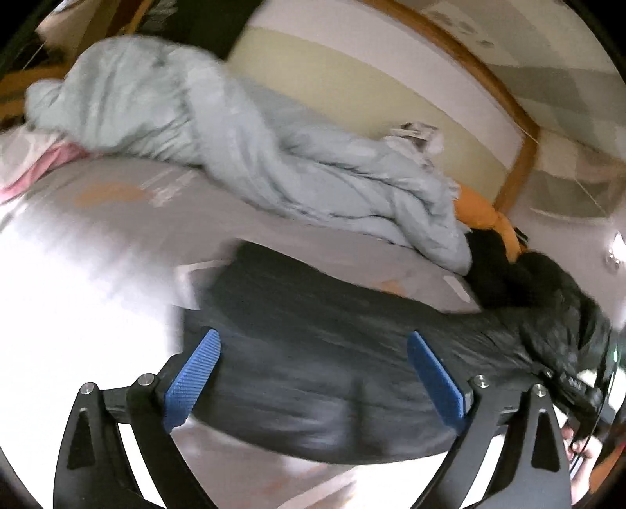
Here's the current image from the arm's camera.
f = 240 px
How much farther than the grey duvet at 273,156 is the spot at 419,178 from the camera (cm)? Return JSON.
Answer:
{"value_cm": 13.7}
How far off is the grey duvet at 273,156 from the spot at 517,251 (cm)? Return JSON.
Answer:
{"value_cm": 103.1}
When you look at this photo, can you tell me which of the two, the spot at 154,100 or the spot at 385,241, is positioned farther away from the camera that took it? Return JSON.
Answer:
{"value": "spot at 385,241"}
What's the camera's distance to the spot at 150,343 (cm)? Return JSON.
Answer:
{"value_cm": 17.4}
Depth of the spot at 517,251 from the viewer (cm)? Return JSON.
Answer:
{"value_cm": 75.8}
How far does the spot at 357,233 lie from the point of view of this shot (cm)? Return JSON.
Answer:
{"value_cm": 60.2}
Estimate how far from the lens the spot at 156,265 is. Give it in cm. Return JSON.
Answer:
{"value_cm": 25.2}
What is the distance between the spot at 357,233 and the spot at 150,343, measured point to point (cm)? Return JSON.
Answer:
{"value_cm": 52.3}
